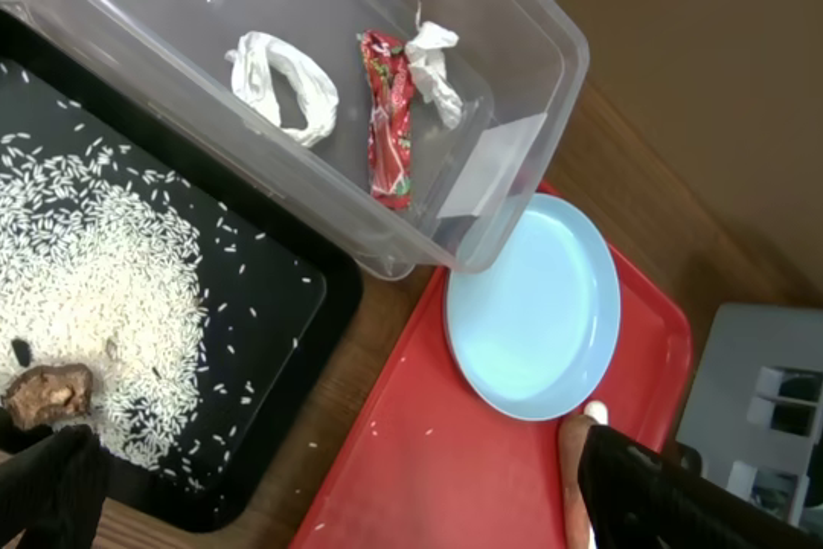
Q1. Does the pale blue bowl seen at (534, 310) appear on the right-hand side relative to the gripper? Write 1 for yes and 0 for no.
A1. 1

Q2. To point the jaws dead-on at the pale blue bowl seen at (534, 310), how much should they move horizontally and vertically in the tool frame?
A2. right by 16.3 centimetres, then down by 13.9 centimetres

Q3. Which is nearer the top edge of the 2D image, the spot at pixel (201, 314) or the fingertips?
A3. the spot at pixel (201, 314)

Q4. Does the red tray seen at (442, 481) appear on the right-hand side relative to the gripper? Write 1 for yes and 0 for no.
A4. 1

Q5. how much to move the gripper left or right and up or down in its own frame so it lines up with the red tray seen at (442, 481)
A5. right by 7.7 centimetres, then down by 23.9 centimetres

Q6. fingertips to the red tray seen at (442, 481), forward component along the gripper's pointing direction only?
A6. 20.3 centimetres

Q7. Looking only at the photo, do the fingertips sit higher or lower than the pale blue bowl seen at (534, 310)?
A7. lower

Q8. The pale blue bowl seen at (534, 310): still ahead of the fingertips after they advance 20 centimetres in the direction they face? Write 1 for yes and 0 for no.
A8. 1

